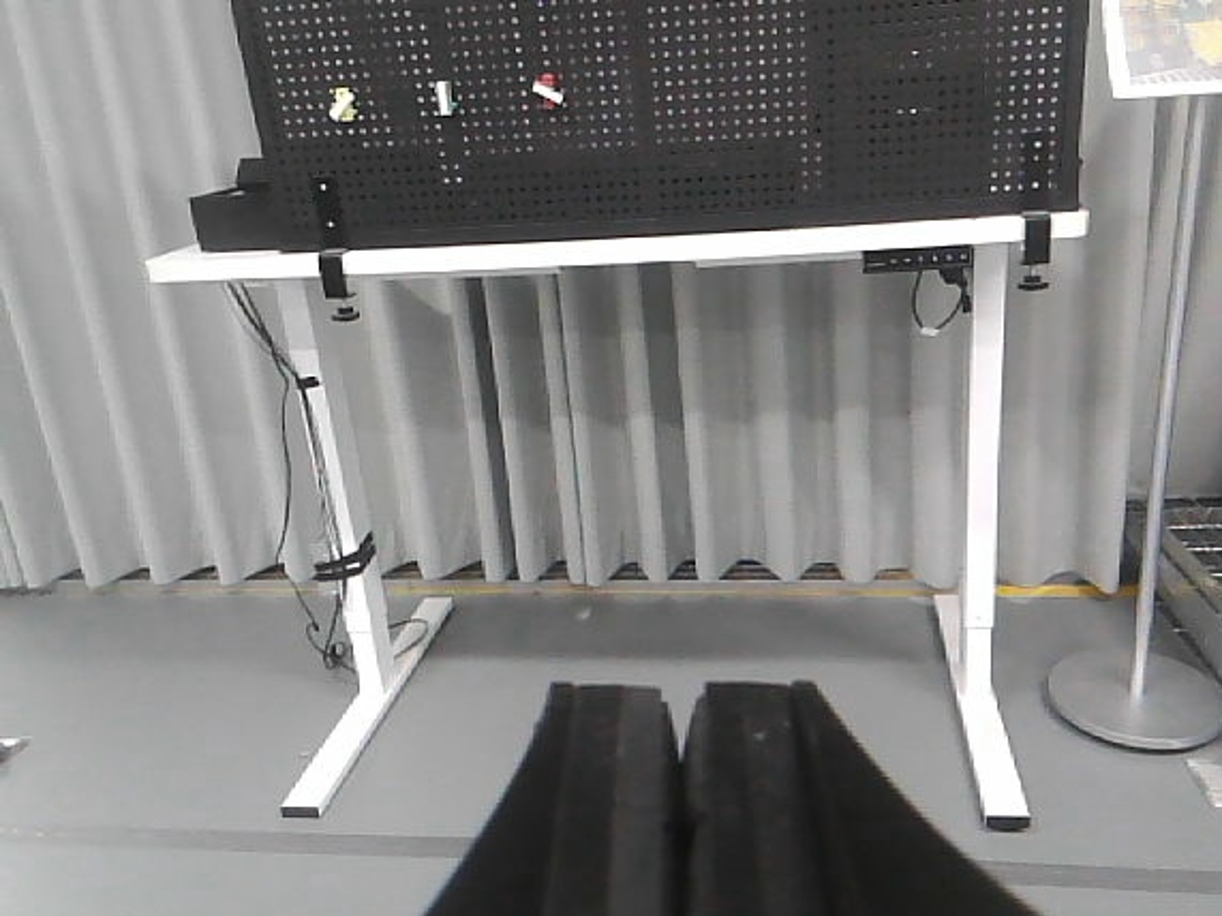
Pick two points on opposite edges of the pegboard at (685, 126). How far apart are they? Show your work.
Physical size ≈ 98.3 cm
Opposite edges: (255, 126), (1079, 126)
Size in the image = 1079 - 255 = 824 px
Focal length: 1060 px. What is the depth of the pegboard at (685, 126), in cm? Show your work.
Distance from the camera = focal length × physical size / size in the image = 1060 × 98.3 / 824 = 126.5 cm
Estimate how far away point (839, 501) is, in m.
2.141
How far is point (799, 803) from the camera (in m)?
0.094
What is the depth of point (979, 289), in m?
1.503
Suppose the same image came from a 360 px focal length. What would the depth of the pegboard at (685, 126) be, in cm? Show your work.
Distance from the camera = focal length × physical size / size in the image = 360 × 98.3 / 824 = 42.9 cm
